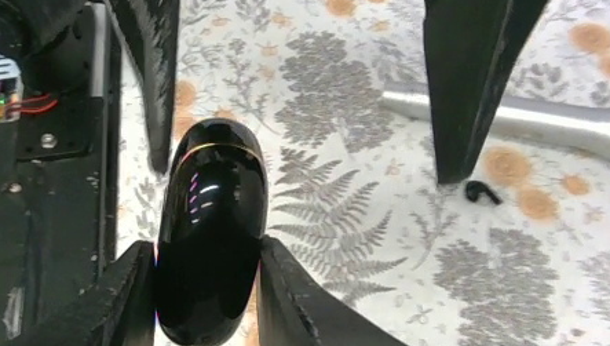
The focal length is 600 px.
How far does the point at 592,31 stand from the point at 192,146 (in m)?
0.592

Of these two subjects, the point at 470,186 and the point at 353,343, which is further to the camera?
the point at 470,186

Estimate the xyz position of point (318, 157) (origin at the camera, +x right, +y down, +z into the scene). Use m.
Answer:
(0.009, -0.013, 0.537)

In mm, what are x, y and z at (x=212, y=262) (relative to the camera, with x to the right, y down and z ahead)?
(-20, 19, 126)

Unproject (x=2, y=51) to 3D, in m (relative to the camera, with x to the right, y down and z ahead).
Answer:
(-0.263, -0.106, 0.483)

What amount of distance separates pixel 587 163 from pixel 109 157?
16.32 inches

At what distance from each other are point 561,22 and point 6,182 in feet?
1.830

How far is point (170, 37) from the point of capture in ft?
0.519

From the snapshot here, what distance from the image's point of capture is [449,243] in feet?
1.629

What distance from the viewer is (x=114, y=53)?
60.9 cm

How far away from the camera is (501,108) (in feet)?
1.753

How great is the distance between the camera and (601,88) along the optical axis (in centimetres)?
58.7

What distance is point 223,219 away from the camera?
0.124 metres

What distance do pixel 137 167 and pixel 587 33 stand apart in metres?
0.451

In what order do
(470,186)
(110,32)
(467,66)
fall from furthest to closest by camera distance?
1. (110,32)
2. (470,186)
3. (467,66)

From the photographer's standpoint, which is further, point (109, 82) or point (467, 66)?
point (109, 82)

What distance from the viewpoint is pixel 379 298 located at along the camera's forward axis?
469mm

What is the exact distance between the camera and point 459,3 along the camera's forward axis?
19.8 cm

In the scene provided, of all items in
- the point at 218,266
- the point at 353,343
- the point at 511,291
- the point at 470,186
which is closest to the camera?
the point at 353,343

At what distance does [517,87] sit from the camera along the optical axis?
58.7 cm

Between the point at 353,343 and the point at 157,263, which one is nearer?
the point at 353,343

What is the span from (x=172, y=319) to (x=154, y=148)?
0.182 feet

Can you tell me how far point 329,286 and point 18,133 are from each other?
0.323m
